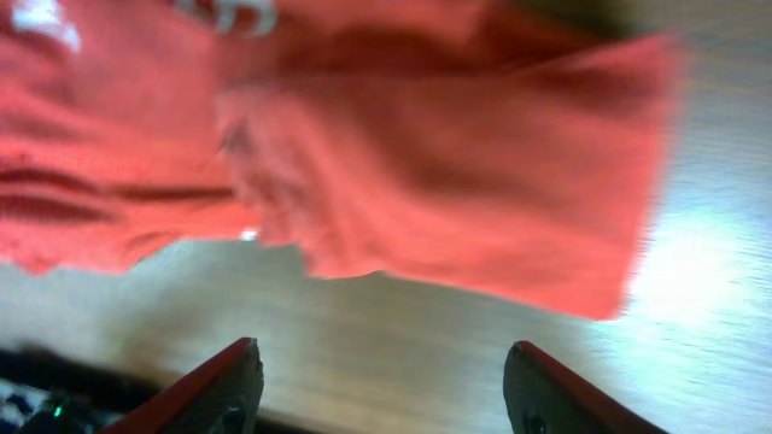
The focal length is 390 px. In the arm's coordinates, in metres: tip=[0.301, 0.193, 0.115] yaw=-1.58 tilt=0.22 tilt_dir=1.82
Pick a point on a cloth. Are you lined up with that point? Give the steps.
Cloth: pixel (436, 138)
Going straight down, the gripper lands at: (429, 193)
Offset right in the image ~ 0.002 m
Offset up in the image ~ 0.024 m
Image right, in the arm's axes = (cos(yaw), sin(yaw)) = (cos(-1.58), sin(-1.58)) = (-0.009, -1.000)
Image up, in the arm's axes = (-sin(yaw), cos(yaw)) = (1.000, -0.009)
Move = offset right * image right + offset up * image up = 0.002 * (-0.009, -1.000) + 0.024 * (1.000, -0.009) = (0.024, -0.002) m
Target = tip + move = (0.301, 0.193) + (0.024, -0.002) = (0.325, 0.191) m
Length of the move = sqrt(0.024**2 + (-0.002)**2) = 0.024 m
Lined up (within 0.02 m)? 0.024 >= 0.02, so no
